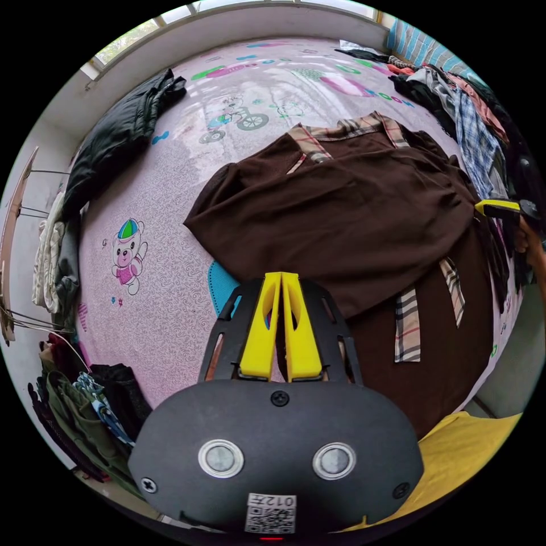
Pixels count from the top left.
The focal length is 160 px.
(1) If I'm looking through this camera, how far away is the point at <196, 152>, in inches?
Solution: Roughly 8.6 inches.
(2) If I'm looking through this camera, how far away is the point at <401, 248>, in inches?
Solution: Roughly 6.9 inches.
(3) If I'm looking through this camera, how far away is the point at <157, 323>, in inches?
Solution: Roughly 8.3 inches.
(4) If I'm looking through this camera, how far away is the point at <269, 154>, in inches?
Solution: Roughly 8.0 inches.
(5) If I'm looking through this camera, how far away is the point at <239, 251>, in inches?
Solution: Roughly 7.7 inches.
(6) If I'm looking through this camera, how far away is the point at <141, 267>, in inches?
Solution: Roughly 8.6 inches.
